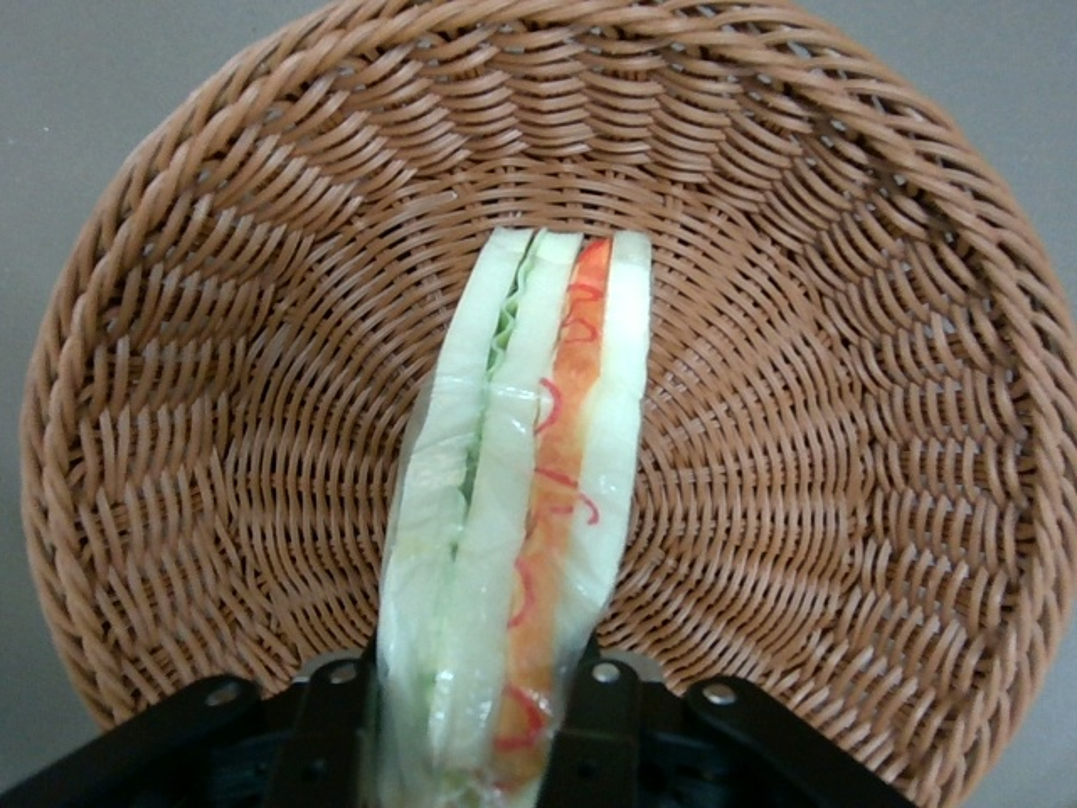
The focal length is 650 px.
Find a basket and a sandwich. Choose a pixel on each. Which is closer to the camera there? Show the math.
Basket: pixel (840, 423), depth ~ 21.5 cm
Sandwich: pixel (524, 505), depth ~ 13.7 cm
Comparison: 13.7 < 21.5
Closer to the camera: sandwich
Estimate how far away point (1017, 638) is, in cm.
18.0
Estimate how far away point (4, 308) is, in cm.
22.1
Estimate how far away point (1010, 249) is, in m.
0.162
